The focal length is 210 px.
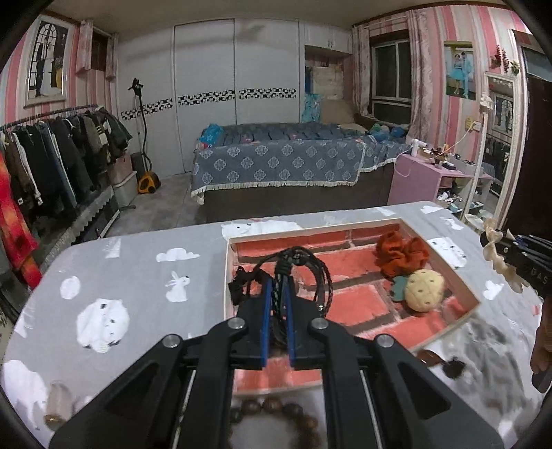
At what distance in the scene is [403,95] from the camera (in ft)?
7.005

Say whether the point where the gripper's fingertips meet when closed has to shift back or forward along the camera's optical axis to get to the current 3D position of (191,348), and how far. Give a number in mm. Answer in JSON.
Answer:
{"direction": "back", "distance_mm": 66}

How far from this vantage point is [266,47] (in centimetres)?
239.5

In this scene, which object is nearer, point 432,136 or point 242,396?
point 242,396

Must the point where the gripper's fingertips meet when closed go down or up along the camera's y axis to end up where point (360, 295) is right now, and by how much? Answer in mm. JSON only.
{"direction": "down", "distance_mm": 59}

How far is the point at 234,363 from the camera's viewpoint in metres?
0.060

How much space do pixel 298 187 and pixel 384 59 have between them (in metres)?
2.877

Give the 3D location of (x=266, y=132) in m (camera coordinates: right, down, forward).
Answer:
(-0.142, -1.309, 2.752)

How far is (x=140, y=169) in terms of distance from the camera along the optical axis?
2550 millimetres

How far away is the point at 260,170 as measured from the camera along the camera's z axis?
1.397 metres

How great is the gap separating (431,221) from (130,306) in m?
0.622

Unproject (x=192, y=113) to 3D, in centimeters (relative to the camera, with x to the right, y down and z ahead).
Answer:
(-127.8, -172.1, 272.1)

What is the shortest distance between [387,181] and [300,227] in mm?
1688

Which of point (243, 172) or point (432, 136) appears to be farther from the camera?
point (432, 136)

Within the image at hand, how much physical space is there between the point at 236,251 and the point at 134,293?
18.4 centimetres

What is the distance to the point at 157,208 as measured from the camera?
2172 millimetres

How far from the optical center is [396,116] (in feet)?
7.882

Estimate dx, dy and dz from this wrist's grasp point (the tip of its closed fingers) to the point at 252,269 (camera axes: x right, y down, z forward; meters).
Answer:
(-0.036, 0.031, 0.186)

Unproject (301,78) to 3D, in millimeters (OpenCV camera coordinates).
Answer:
(395, -2373, 2792)

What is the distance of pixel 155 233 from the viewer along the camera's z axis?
39.9cm

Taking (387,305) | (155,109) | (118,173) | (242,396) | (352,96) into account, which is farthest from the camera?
(352,96)

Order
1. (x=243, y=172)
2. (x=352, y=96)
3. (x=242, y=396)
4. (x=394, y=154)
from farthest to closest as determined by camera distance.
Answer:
(x=352, y=96) > (x=394, y=154) > (x=243, y=172) > (x=242, y=396)

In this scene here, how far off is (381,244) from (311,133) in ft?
8.716

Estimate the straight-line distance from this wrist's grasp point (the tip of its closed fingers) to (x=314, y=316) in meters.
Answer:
0.050

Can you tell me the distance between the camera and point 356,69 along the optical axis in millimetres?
2543

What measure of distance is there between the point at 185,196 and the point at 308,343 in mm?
2642
